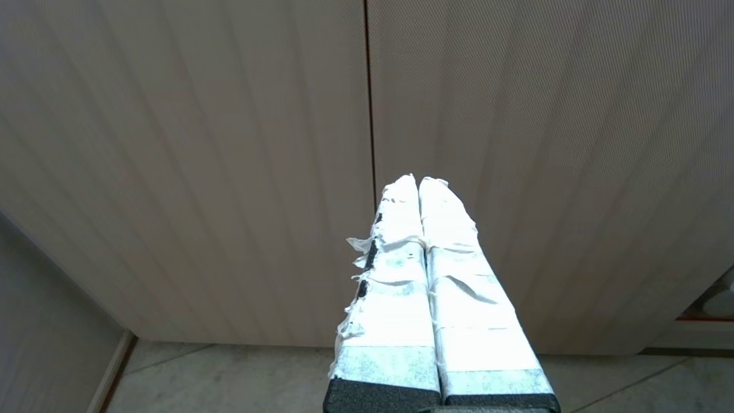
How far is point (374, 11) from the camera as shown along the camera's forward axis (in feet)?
0.98

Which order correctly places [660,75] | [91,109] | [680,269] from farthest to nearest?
1. [680,269]
2. [91,109]
3. [660,75]

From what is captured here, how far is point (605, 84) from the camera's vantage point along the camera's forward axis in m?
0.33

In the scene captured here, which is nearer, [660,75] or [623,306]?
[660,75]

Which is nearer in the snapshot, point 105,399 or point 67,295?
point 67,295

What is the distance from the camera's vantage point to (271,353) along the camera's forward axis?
2.562 feet

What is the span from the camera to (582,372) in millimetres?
723

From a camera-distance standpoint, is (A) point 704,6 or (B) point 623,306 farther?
(B) point 623,306

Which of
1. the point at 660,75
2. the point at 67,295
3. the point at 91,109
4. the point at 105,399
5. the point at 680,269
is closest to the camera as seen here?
the point at 660,75

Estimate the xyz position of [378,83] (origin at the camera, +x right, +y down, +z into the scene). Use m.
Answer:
(0.010, -0.094, 0.340)

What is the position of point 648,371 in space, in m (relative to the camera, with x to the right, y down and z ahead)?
(0.479, 0.281, 0.718)

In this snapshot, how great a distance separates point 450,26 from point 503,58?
0.05 m

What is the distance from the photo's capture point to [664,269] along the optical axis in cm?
50.0

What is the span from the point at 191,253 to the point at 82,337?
318 millimetres

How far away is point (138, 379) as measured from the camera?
763mm

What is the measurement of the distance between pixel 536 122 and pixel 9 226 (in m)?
0.63

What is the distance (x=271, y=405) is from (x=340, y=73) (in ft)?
1.95

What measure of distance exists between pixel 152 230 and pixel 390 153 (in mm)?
300

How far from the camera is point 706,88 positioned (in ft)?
1.06

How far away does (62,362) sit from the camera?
65.7 cm

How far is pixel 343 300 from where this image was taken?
60.0 cm

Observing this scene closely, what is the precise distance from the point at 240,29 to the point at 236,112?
0.07m

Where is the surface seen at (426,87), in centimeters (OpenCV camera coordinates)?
(4.7, -9.1, 34.0)
